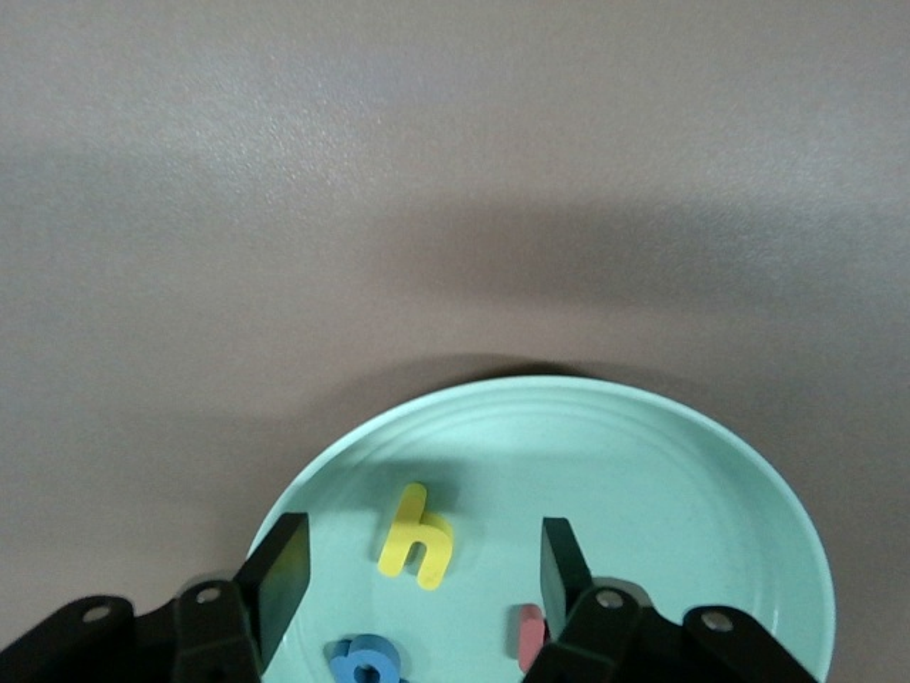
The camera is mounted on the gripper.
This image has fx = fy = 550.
How far does the arm still need to advance before the fingertips are even with the small blue foam letter at (367, 658)? A rough figure will do.
4 cm

How far does the arm still need to advance before the fingertips are even with the plate at (677, 511)? A rough figure will do.
3 cm

Move the jaws to point at the small blue foam letter at (367, 658): how far each way? A rough figure will do.
Left: 2 cm, down: 6 cm

The plate at (677, 511), left of the hand or right of it?
Right

